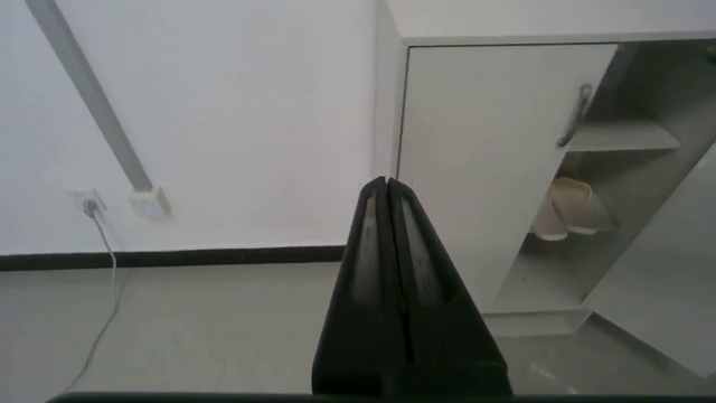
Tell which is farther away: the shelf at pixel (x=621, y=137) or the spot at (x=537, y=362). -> spot at (x=537, y=362)
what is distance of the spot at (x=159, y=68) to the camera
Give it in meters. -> 0.743
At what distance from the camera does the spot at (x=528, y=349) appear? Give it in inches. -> 38.9
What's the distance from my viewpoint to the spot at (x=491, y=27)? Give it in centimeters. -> 42.6
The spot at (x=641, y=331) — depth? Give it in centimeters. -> 83.1
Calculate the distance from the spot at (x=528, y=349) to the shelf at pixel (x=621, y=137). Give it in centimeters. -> 61.0
